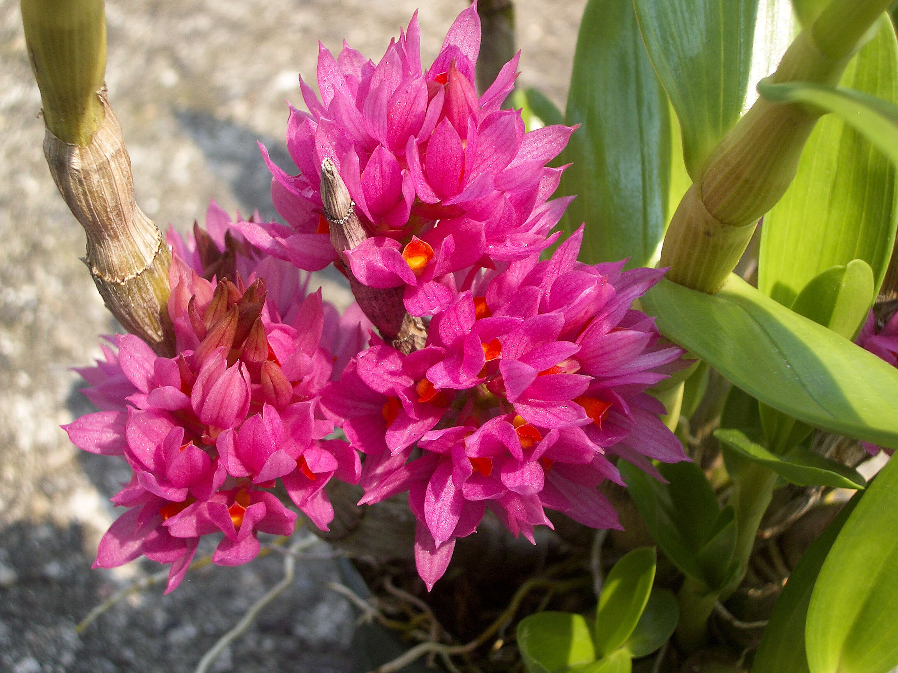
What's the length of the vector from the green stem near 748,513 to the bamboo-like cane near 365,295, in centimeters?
approx 12.1 cm

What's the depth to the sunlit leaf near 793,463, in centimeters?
Somewhere near 21.9 cm.

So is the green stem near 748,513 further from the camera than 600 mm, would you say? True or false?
False.

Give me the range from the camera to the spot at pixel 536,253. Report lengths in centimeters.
21.2 cm or so.

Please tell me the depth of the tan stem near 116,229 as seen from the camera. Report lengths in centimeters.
21.2 cm or so.

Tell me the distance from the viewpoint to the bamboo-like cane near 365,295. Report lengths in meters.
0.211 m, roughly.

